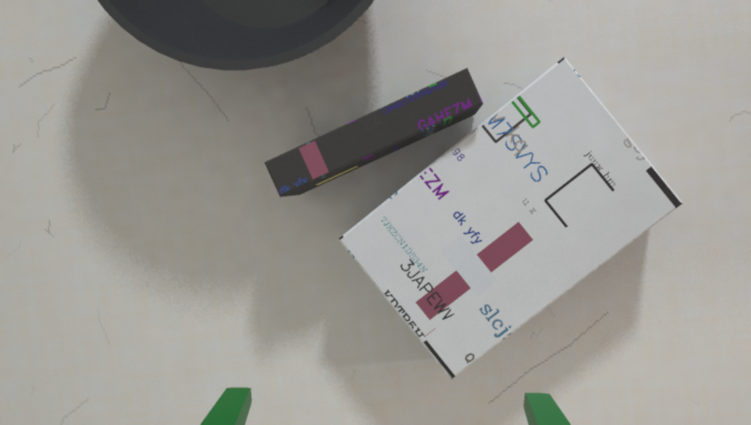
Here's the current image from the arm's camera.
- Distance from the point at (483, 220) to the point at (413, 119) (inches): 2
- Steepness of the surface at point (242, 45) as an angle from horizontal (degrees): 58
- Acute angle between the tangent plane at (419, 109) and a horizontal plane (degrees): 0
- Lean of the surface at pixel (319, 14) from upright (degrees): 37
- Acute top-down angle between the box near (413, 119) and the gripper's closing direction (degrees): 25
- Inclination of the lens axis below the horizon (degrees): 85
